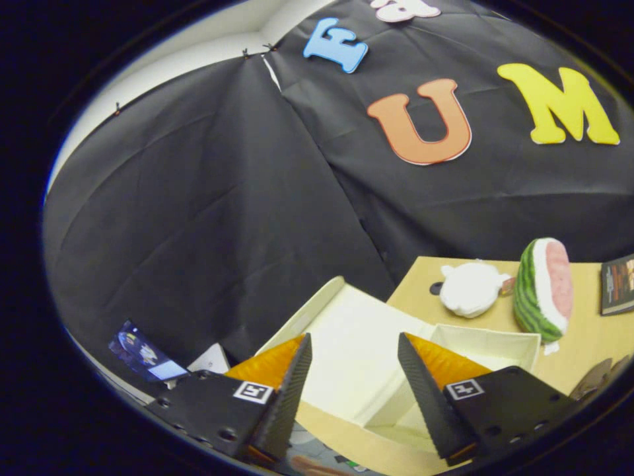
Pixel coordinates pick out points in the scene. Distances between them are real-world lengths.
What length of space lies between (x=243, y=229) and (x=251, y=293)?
302 millimetres

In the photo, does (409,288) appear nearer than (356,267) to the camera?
Yes

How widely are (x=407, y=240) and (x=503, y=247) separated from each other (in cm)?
42.3

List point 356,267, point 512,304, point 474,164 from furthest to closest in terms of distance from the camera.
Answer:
1. point 356,267
2. point 474,164
3. point 512,304

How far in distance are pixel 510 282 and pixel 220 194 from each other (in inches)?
40.03

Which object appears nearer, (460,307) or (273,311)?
(460,307)

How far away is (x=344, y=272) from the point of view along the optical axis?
954 millimetres

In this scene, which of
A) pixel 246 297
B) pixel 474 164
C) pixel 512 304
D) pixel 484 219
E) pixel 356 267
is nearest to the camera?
pixel 512 304

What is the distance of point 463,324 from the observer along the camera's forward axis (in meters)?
0.393

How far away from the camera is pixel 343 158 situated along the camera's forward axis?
854 millimetres

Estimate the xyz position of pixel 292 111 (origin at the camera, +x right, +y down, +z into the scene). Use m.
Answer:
(-0.154, -0.682, 0.837)

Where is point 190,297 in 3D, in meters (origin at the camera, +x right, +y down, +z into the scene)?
(-0.550, 0.271, 0.746)

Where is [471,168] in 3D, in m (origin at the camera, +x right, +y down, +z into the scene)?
(0.472, -0.261, 0.509)

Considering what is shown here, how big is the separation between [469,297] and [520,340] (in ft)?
0.648

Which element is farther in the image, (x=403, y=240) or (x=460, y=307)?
(x=403, y=240)

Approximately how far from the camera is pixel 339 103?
715mm

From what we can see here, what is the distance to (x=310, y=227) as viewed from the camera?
898mm

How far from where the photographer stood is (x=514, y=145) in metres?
0.348

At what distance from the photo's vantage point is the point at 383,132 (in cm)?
67.4

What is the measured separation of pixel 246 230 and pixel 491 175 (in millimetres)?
907

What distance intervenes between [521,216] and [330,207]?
758mm

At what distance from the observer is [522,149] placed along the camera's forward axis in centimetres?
32.9

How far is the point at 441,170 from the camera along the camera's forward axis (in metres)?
0.594
